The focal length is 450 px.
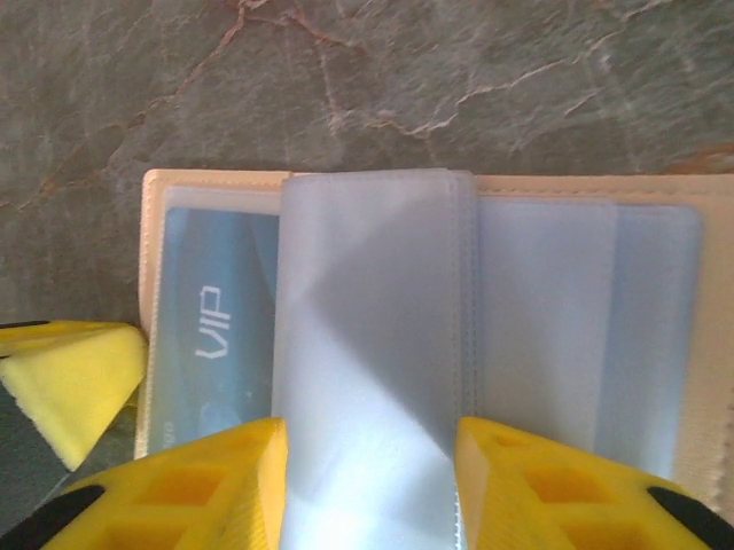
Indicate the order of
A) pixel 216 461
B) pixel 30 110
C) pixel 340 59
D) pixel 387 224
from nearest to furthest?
pixel 216 461, pixel 387 224, pixel 340 59, pixel 30 110

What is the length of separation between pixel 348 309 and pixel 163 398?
0.077 metres

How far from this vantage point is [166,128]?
0.153m

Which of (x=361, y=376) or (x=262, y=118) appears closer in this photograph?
(x=361, y=376)

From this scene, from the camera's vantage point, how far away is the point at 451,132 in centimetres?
10.2

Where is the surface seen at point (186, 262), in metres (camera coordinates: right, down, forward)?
(-0.055, -0.002, 0.132)

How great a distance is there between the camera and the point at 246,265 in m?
0.121

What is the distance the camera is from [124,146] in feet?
0.541

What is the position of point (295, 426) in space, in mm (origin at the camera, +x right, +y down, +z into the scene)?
(-18, 36, 104)

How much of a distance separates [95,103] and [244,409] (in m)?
0.138

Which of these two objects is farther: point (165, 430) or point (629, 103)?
point (165, 430)

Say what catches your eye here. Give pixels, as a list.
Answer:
- loose clear sleeve [374, 309]

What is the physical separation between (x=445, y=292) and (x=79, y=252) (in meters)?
0.159

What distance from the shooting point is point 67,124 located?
0.606 ft

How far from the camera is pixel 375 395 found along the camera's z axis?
0.098 metres

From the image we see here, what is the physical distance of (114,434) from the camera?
6.55 inches

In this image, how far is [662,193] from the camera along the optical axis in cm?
8.2

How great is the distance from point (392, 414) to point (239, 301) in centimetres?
5.3
